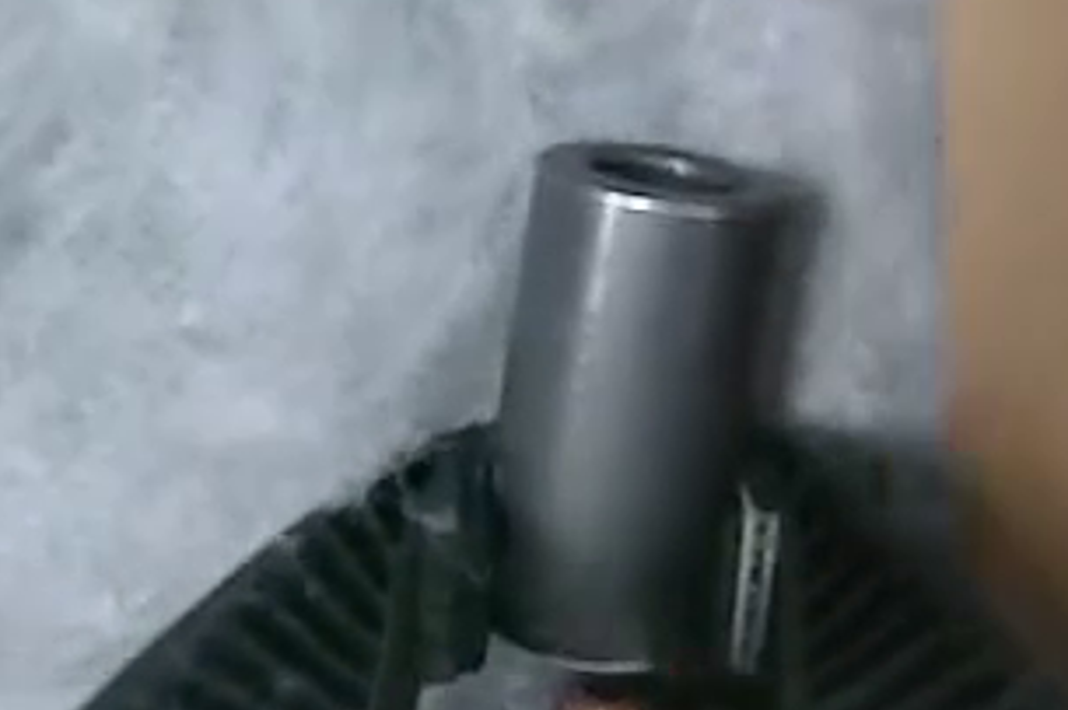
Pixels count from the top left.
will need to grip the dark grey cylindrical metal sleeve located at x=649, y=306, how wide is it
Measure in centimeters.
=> 1.9 centimeters
